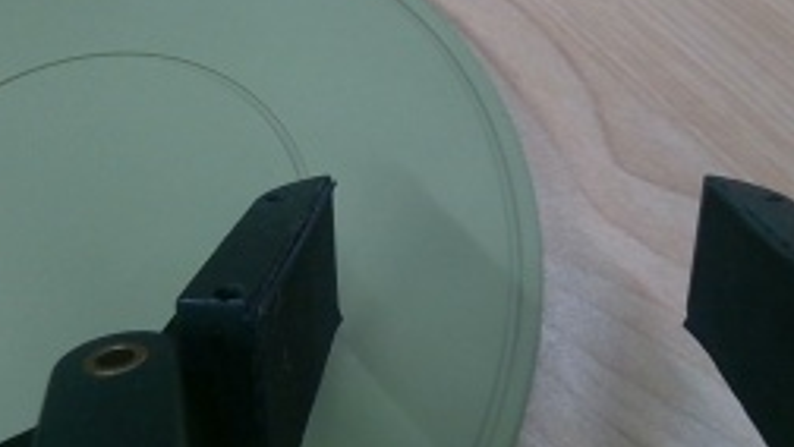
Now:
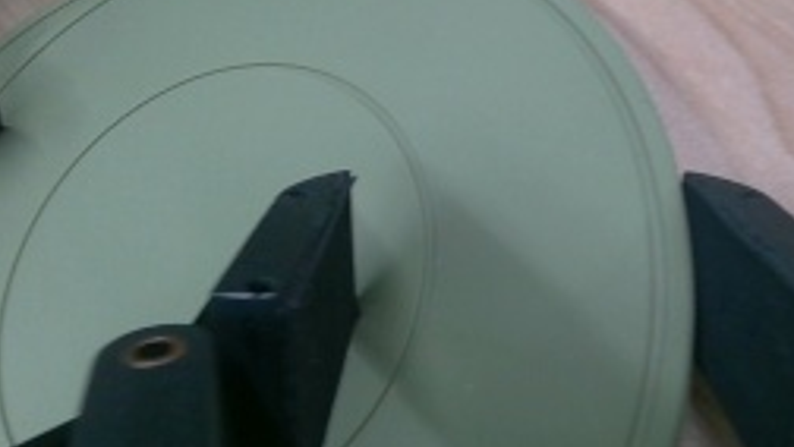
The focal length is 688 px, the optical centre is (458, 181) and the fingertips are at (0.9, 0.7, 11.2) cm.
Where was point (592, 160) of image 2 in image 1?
[460, 166]
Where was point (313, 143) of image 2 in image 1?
[197, 137]
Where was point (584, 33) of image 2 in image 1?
[450, 49]
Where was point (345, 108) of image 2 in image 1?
[226, 107]
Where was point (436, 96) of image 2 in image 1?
[317, 100]
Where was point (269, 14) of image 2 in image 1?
[143, 6]
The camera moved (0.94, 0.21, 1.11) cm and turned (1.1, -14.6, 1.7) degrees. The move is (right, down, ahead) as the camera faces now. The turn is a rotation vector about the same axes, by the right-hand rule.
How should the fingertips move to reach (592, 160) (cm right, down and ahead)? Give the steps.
Match in image 1: (460, 166)
Lens distortion: small
Corrected for the turn = (460, 166) rotated by (-1.1, 14.6, -1.7) degrees = (639, 176)
Shift in x = 639 - 592 = 47 px
Pixels from centre = 639 - 458 = 181 px
Depth = (focal length · move right - pixels from centre · move ahead) / shift = (688 · 0.94 - 181 · 1.11) / 47 = (646.72 - 200.91) / 47 = 445.81 / 47 = 9.5 cm
Right of the camera = (x - centre x) · depth / focal length = (592 - 458) · 9.5 / 688 = 1.9 cm
Down from the camera = (y - centre y) · depth / focal length = (160 - 181) · 9.5 / 688 = -0.3 cm
Offset = (right, down, depth) - fingertips = (1.9, -0.3, 9.5) - (0.9, 0.7, 11.2) = (1.0, -1.0, -1.7) cm
Between the fingers? maybe
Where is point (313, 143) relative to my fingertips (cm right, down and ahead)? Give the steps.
Match in image 1: (197, 137)
Lens distortion: small
Corrected for the turn = (197, 137) rotated by (-1.1, 14.6, -1.7) degrees = (383, 157)
Shift in x = 383 - 313 = 70 px
Pixels from centre = 383 - 458 = -75 px
Depth = (focal length · move right - pixels from centre · move ahead) / shift = (688 · 0.94 - (-75) · 1.11) / 70 = (646.72 - (-83.25)) / 70 = 729.97 / 70 = 10.4 cm
Right of the camera = (x - centre x) · depth / focal length = (313 - 458) · 10.4 / 688 = -2.2 cm
Down from the camera = (y - centre y) · depth / focal length = (143 - 181) · 10.4 / 688 = -0.6 cm
Offset = (right, down, depth) - fingertips = (-2.2, -0.6, 10.4) - (0.9, 0.7, 11.2) = (-3.1, -1.3, -0.8) cm
Between the fingers? maybe
